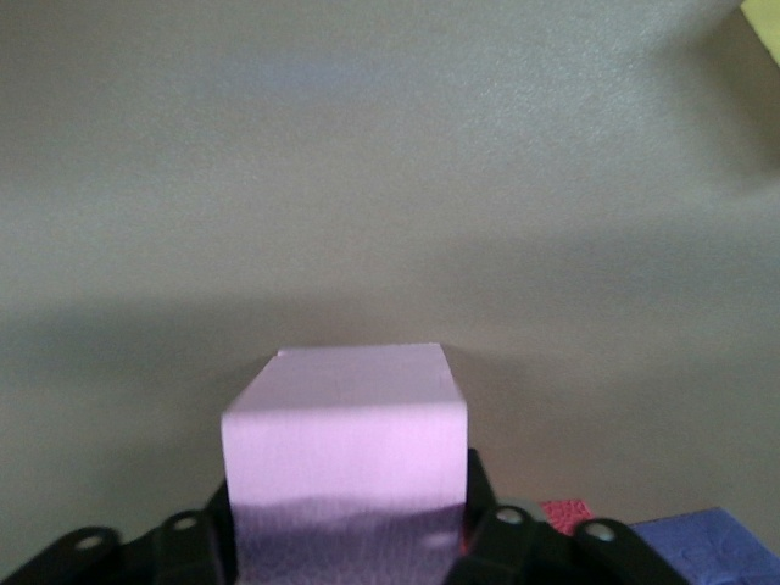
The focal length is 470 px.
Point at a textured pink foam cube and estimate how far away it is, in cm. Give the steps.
Pixel: (345, 441)
Edge pixels: (226, 464), (466, 464)
Apparent size = 466 - 226 = 240 px
Real size ≈ 5.8 cm
Depth = focal length * real size / apparent size = 470 * 5.8 / 240 = 11.4 cm
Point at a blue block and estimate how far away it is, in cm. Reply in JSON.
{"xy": [711, 549], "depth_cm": 17.6}
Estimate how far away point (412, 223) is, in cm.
16.9
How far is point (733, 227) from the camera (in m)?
0.169
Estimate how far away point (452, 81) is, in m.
0.161
